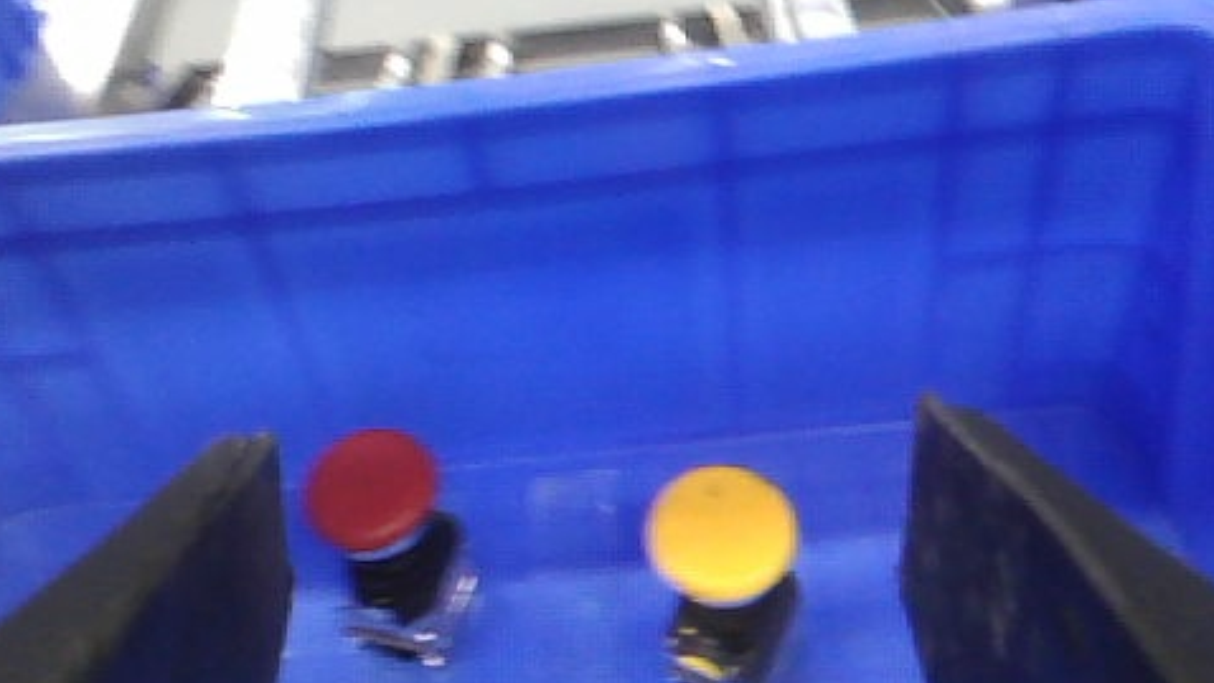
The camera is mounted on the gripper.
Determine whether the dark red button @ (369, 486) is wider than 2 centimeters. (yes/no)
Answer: yes
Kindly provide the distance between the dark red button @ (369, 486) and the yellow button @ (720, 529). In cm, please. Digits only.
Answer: 10
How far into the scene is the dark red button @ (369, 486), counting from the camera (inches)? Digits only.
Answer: 14
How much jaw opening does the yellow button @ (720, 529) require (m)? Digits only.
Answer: 0.04
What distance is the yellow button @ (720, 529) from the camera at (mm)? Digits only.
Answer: 332
